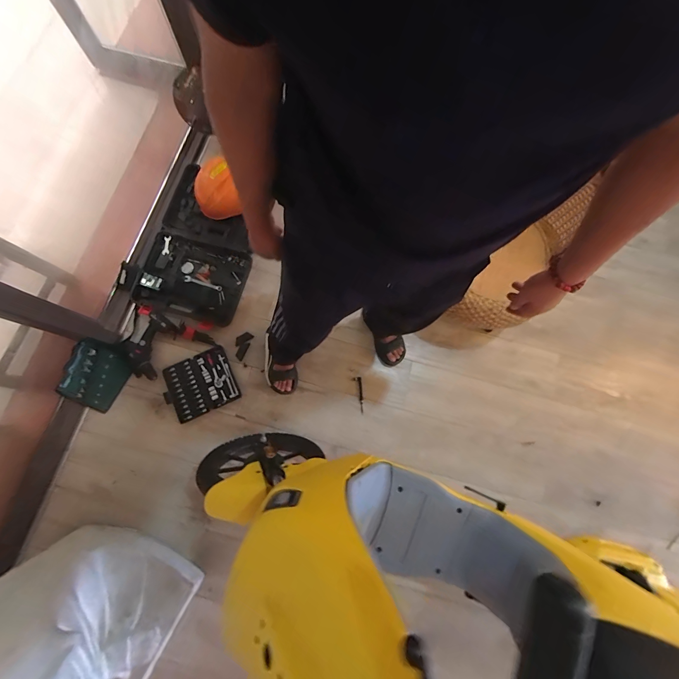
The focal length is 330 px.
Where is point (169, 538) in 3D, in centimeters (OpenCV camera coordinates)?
(-56.4, 66.2, 108.4)

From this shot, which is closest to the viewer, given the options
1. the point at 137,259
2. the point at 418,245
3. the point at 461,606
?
the point at 418,245

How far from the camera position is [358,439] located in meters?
1.228

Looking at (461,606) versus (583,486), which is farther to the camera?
(583,486)

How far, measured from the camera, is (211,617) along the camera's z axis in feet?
3.556

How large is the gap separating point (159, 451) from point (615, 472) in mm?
1689

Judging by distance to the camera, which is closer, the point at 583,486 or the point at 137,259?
the point at 583,486

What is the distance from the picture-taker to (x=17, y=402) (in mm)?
1219

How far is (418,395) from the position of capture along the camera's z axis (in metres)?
1.301

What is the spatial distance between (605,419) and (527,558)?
757mm

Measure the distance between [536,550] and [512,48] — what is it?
1025 mm

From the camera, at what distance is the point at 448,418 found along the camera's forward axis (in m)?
1.278

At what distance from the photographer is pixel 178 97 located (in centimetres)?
129.3

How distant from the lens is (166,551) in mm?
1064

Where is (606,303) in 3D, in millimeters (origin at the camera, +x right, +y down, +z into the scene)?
(1141, -154, 1391)

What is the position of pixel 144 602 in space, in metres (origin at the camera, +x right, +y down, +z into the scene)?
(-0.598, 0.807, 1.000)

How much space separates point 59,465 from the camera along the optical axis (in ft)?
3.736

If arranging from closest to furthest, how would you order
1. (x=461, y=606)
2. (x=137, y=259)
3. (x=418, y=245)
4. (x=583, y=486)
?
(x=418, y=245) < (x=461, y=606) < (x=583, y=486) < (x=137, y=259)

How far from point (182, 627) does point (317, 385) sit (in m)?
0.894

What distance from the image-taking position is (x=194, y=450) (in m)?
1.195

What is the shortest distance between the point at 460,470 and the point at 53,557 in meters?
1.294

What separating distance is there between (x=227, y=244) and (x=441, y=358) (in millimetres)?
1027

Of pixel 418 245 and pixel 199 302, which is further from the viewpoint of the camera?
pixel 199 302
